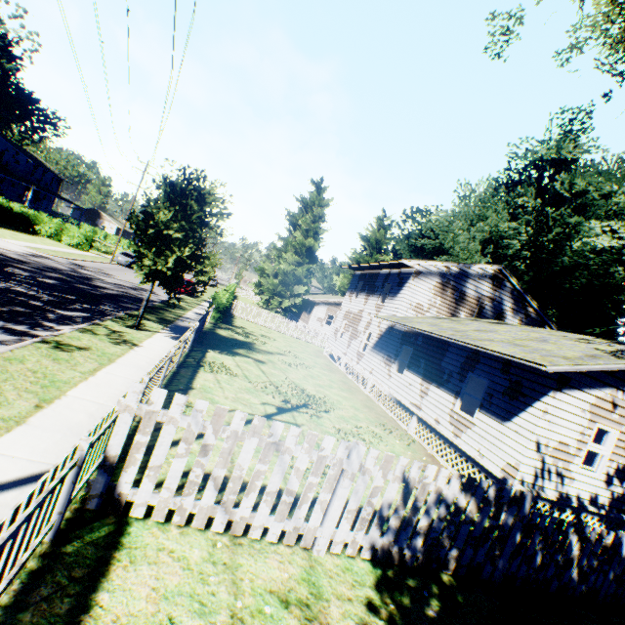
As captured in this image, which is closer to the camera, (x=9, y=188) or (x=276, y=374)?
(x=276, y=374)

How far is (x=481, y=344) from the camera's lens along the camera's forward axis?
34.6 feet

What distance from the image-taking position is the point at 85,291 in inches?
669

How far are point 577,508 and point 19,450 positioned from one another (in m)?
14.3

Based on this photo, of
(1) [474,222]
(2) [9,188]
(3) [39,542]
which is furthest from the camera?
(2) [9,188]

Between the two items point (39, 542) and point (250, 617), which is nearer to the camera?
point (39, 542)

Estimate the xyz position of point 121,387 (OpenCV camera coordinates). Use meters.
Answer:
(-4.85, 1.90, 7.93)

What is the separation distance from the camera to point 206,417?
27.2 ft

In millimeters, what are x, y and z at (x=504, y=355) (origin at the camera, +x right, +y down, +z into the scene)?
(5718, 1295, 9312)

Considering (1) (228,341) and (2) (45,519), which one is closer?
(2) (45,519)

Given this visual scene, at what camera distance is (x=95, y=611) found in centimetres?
326

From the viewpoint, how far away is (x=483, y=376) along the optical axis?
11.2 meters

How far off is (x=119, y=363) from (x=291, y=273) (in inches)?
1462

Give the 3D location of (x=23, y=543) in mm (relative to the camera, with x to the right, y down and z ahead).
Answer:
(-2875, 2301, 3113)

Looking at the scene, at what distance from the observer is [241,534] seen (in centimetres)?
496

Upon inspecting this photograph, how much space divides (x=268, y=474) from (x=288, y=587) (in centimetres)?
257

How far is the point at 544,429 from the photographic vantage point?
29.6 ft

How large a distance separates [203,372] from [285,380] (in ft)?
14.5

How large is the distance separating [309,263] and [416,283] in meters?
30.6

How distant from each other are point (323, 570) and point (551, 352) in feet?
30.0

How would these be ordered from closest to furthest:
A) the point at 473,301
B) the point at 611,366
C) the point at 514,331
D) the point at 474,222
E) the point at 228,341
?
the point at 611,366 < the point at 514,331 < the point at 228,341 < the point at 473,301 < the point at 474,222

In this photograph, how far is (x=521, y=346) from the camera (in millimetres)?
10492

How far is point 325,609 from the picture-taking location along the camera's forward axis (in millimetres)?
4254
